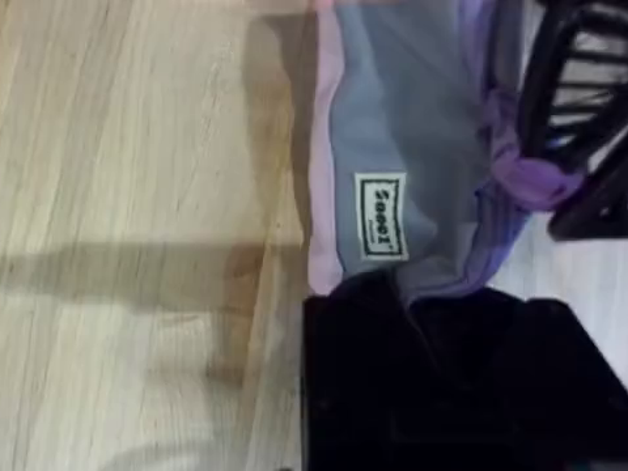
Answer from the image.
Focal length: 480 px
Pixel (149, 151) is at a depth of 240 millimeters.
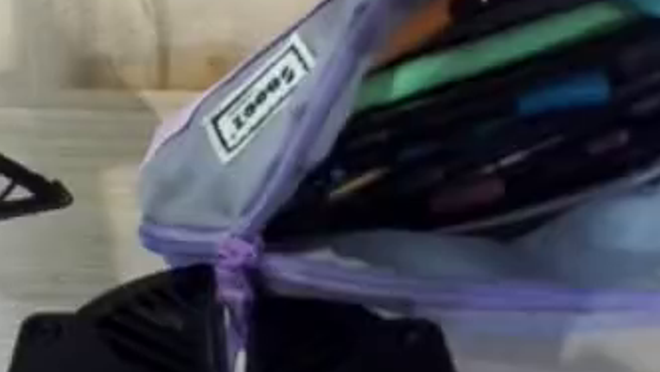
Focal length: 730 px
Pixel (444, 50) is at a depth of 224 millimeters.
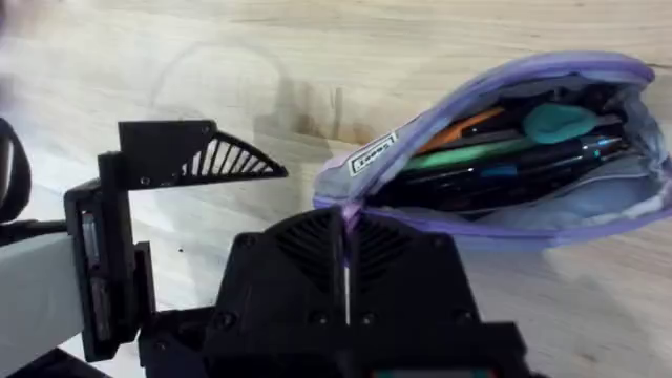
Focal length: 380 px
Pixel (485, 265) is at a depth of 307 millimeters.
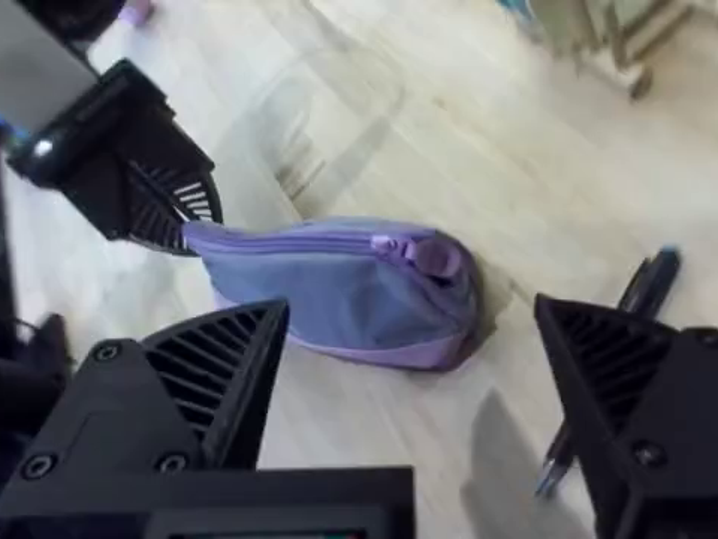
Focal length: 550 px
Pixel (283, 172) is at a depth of 500 millimeters.
